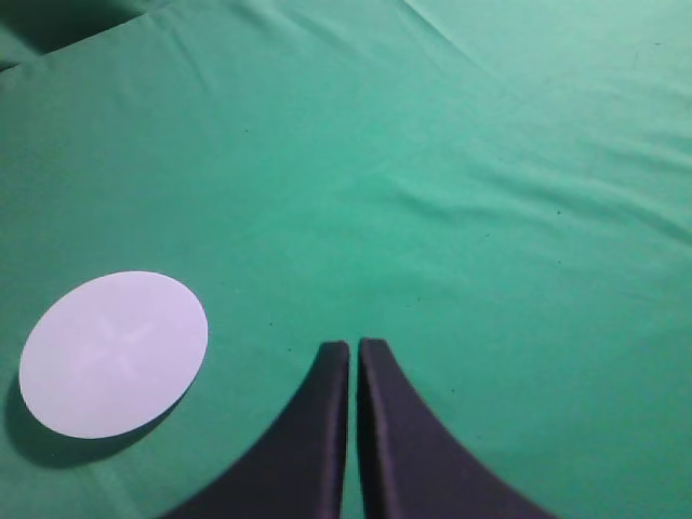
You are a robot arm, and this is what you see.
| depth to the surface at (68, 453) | 0.328 m |
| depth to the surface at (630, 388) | 0.303 m |
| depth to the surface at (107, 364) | 0.351 m |
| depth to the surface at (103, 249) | 0.421 m |
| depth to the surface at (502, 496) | 0.065 m |
